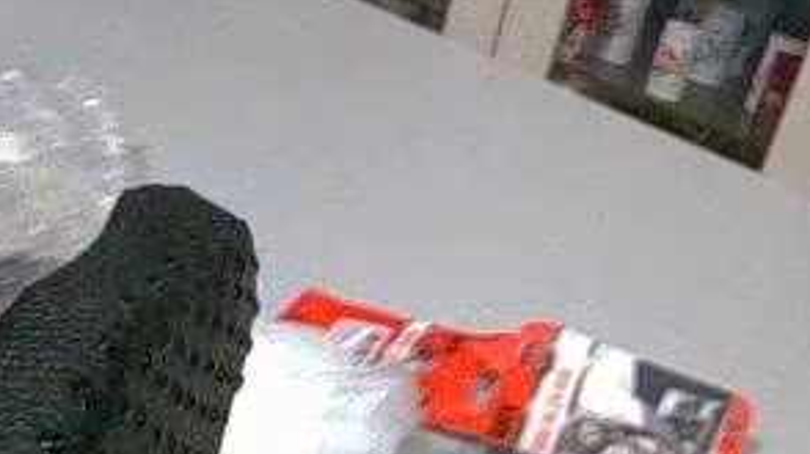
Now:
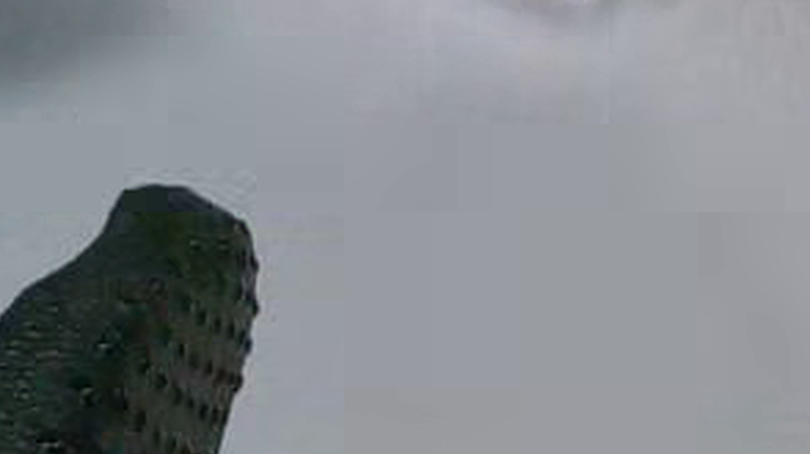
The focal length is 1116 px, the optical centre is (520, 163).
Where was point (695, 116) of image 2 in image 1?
out of view
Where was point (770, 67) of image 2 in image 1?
out of view
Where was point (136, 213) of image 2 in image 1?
on the gripper
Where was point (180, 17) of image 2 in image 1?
out of view
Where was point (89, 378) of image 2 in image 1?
on the gripper
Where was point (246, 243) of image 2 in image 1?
on the gripper
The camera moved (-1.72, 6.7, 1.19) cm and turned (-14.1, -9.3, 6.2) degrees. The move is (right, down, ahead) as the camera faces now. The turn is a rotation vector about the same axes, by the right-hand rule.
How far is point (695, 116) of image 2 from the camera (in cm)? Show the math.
Match in image 1: out of view, so can't triangulate
Depth ≈ 27.4 cm
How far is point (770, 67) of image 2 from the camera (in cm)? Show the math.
Match in image 1: out of view, so can't triangulate
Depth ≈ 29.6 cm
